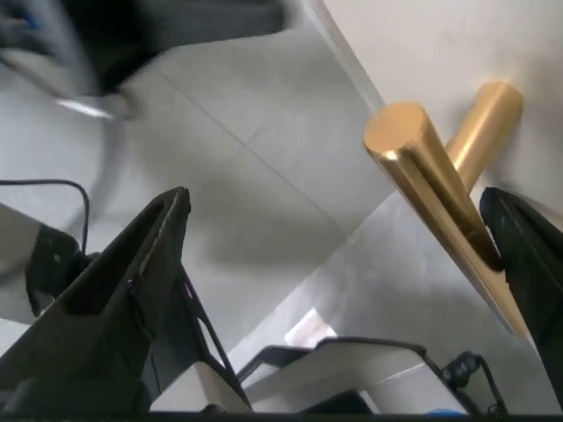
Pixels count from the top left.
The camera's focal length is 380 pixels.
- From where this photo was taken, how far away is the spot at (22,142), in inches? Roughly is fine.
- approximately 20 inches
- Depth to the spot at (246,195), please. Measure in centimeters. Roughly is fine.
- approximately 70 centimeters
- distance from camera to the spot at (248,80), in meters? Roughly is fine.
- approximately 0.55 meters
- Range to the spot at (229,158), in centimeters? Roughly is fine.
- approximately 63 centimeters
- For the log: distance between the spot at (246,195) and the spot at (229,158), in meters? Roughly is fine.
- approximately 0.09 meters
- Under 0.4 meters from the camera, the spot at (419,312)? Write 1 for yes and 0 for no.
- 0
